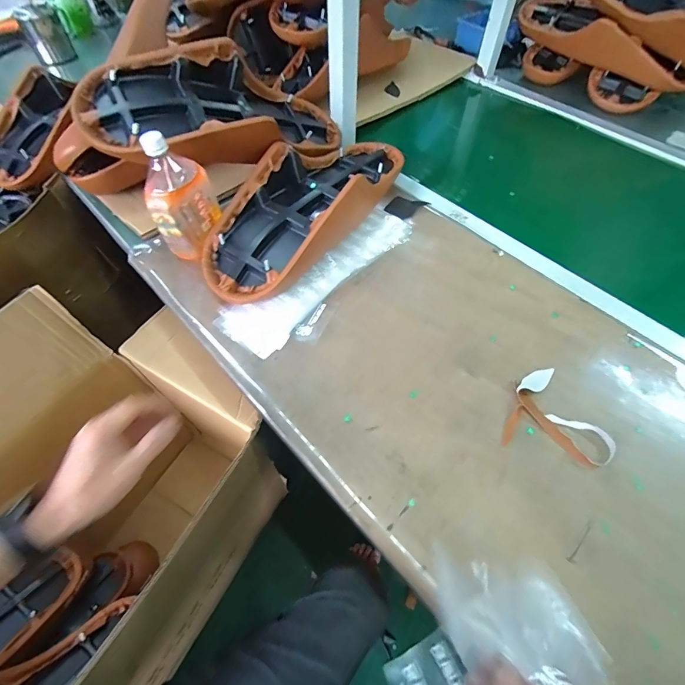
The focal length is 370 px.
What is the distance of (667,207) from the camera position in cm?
107.6

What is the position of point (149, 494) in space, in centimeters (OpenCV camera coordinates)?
(-57.6, 45.3, 110.9)

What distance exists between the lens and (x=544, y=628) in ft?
1.018

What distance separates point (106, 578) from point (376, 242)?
1.012 m

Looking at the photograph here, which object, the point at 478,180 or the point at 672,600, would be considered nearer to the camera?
the point at 672,600

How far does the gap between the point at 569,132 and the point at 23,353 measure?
1.491 meters

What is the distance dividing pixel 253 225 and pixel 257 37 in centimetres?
62.2

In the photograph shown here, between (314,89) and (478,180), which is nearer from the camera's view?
(314,89)

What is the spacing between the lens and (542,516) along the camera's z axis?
1.427 feet

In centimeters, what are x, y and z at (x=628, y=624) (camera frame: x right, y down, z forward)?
(29.5, 29.1, 38.3)

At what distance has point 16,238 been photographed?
881 millimetres

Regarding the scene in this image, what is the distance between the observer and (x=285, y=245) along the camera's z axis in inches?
24.83

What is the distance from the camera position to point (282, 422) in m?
0.496

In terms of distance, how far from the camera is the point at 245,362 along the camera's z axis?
0.548 meters

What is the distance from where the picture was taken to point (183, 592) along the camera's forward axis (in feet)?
2.183

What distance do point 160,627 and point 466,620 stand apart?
22.81 inches

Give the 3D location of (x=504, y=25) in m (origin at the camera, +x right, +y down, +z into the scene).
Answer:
(0.408, -0.800, 0.935)

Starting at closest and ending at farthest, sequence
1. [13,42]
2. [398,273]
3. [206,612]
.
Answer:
1. [398,273]
2. [206,612]
3. [13,42]

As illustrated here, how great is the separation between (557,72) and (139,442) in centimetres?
130.4

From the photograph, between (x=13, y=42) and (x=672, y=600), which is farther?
(x=13, y=42)

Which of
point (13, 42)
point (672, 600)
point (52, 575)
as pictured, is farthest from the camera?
point (13, 42)

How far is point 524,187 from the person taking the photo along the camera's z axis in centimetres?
126.5

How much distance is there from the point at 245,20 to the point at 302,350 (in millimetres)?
862
